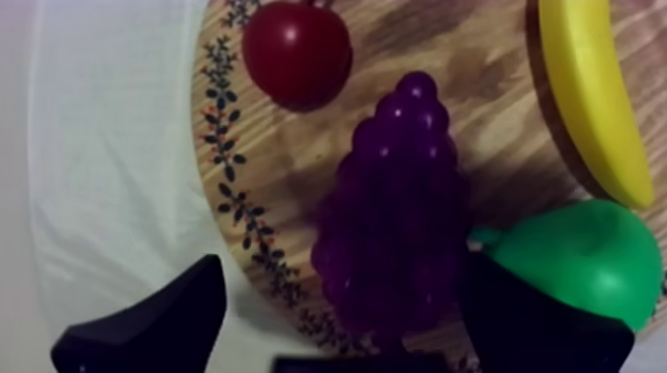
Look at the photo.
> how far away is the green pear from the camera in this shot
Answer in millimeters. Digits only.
119
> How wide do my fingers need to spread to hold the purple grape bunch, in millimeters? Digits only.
61
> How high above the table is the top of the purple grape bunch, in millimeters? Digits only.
58
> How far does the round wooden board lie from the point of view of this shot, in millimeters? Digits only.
210
